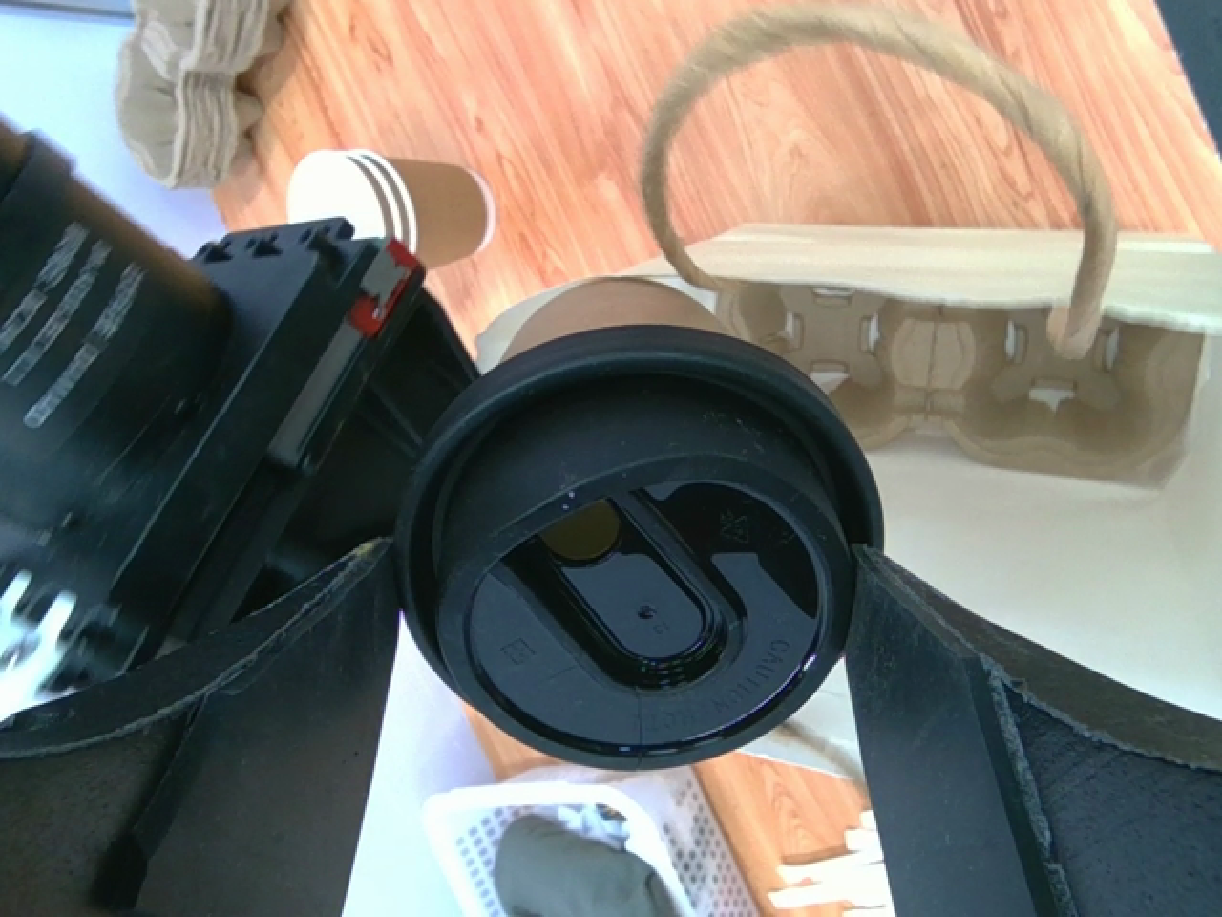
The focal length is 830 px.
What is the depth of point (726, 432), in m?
0.126
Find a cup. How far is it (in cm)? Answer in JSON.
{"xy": [417, 201], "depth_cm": 52.1}
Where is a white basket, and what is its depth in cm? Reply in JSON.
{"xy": [678, 839], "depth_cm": 58.8}
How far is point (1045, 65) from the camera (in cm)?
38.2
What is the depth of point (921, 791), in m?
0.109
